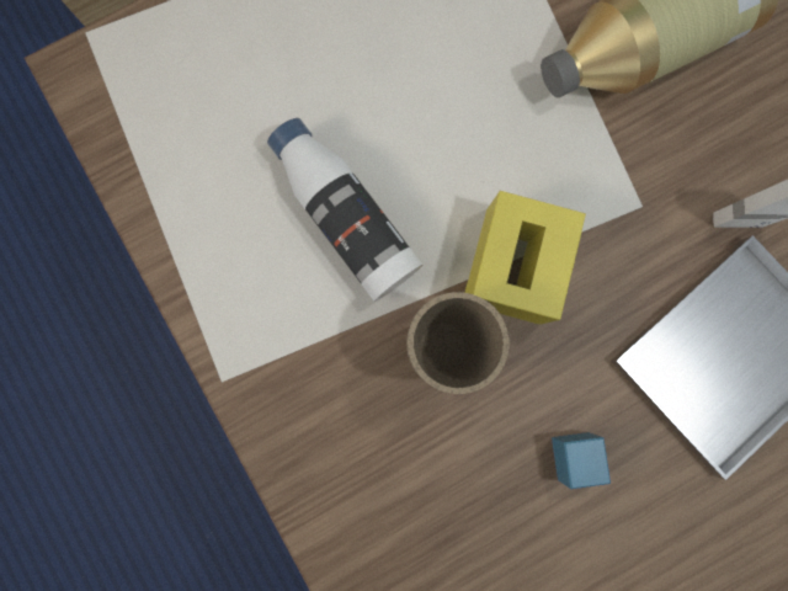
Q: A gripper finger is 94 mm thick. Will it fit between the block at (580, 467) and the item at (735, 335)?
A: No.
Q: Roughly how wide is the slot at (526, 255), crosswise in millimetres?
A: Approx. 16 mm.
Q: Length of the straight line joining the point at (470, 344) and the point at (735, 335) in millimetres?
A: Approx. 197 mm.
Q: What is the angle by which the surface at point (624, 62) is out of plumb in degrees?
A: Approx. 39 degrees.
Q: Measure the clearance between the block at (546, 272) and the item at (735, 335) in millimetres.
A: Approx. 58 mm.
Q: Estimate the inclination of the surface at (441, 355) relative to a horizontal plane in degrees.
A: Approx. 0 degrees.
